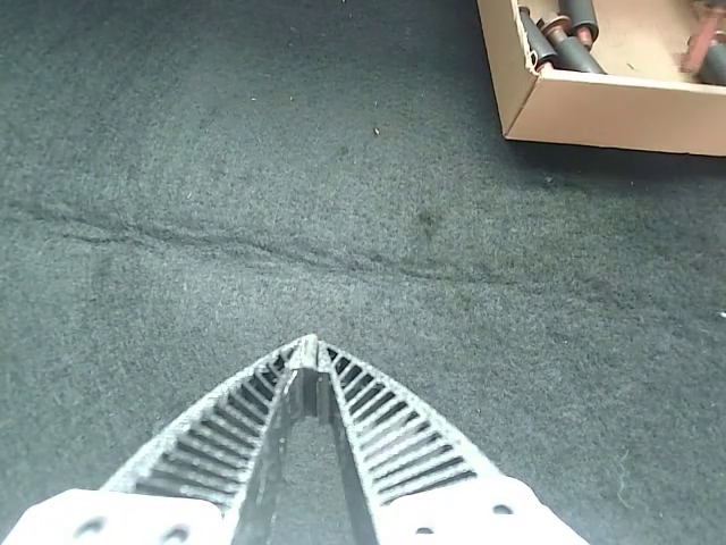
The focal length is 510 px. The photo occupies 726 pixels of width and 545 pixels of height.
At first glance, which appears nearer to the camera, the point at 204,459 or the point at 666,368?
the point at 204,459

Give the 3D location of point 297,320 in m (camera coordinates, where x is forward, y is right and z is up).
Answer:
(0.187, -0.020, -0.020)

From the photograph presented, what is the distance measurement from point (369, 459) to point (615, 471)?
0.13 m

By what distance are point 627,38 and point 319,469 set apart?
0.30 meters

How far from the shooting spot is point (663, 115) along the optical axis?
0.24 metres

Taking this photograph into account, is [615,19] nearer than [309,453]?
No

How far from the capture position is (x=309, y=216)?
0.21m

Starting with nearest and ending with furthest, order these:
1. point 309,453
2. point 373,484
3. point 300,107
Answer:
1. point 373,484
2. point 309,453
3. point 300,107

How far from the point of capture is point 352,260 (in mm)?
201

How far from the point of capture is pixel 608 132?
9.66 inches

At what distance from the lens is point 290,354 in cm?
11.6

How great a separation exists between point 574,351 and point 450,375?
0.163ft

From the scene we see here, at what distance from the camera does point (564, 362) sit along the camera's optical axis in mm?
192

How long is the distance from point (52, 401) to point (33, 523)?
106mm

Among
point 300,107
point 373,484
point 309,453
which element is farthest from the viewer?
point 300,107

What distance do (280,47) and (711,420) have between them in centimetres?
24.3

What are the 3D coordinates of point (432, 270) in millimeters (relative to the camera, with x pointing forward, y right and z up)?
(204, 32, -2)

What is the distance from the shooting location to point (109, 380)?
0.548 ft

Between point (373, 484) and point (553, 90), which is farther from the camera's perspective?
point (553, 90)

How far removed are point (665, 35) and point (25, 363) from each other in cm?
36.8

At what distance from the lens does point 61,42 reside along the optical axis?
233 mm

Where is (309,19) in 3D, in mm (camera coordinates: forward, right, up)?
(265, -23, 126)

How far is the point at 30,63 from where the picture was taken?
0.735ft
